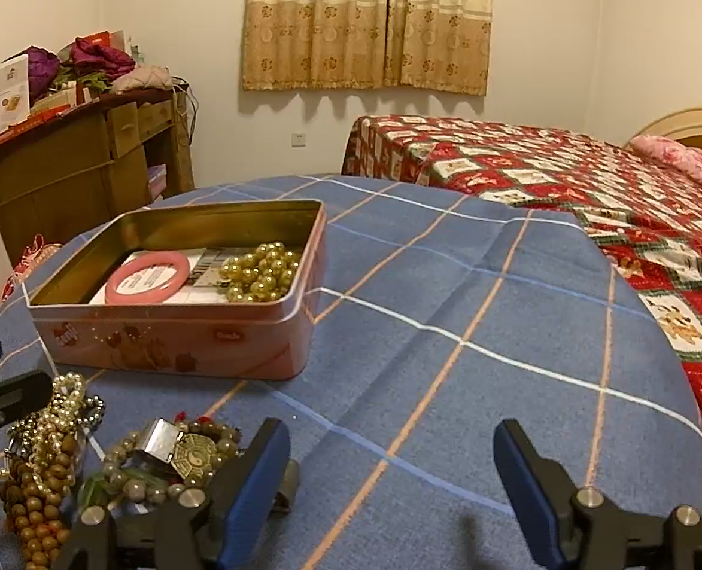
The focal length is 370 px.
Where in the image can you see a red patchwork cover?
(697, 257)

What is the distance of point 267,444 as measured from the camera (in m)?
0.095

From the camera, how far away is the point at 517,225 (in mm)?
324

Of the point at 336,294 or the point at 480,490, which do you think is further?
the point at 336,294

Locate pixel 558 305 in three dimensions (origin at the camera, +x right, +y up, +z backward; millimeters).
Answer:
(149, -11, -235)

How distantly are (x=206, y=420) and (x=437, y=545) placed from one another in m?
0.123

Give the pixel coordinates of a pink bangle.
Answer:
(146, 276)

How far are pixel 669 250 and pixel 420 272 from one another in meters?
0.307

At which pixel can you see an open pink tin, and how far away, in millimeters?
(182, 341), 181 millimeters

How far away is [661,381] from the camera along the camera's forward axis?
161 mm

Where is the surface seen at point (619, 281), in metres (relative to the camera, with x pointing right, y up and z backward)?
(0.218, 0.010, -0.242)

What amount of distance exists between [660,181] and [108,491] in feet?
4.847

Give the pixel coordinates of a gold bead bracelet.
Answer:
(260, 273)

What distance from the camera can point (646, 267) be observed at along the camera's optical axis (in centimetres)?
28.8

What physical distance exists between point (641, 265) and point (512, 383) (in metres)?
0.250

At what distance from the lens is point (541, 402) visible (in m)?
0.166

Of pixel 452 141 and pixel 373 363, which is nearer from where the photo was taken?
pixel 373 363

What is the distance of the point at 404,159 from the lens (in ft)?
2.744

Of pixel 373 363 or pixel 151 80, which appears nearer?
pixel 373 363

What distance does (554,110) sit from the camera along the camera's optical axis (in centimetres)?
224.0

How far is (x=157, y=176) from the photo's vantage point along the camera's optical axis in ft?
4.853
